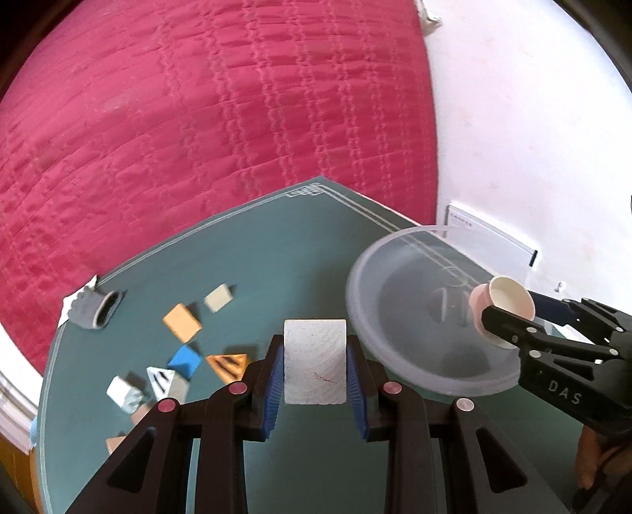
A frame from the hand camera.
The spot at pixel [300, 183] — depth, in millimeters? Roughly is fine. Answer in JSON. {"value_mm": 569}
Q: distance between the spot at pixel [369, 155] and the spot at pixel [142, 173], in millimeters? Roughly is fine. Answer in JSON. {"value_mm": 592}
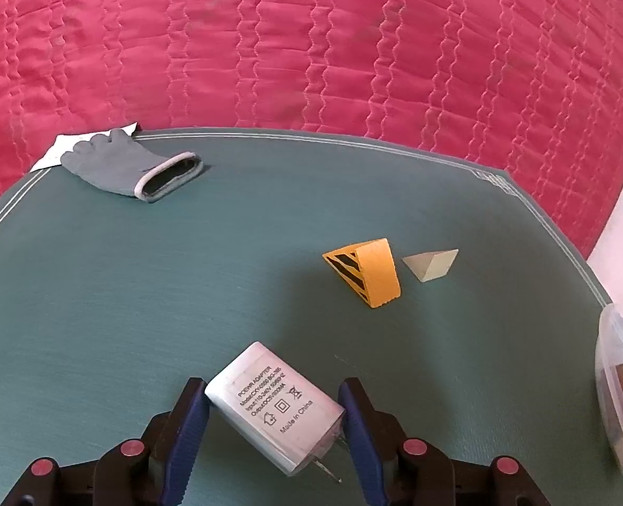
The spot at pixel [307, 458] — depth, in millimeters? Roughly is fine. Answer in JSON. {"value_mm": 90}
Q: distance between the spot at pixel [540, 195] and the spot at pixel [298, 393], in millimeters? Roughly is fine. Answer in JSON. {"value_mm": 715}
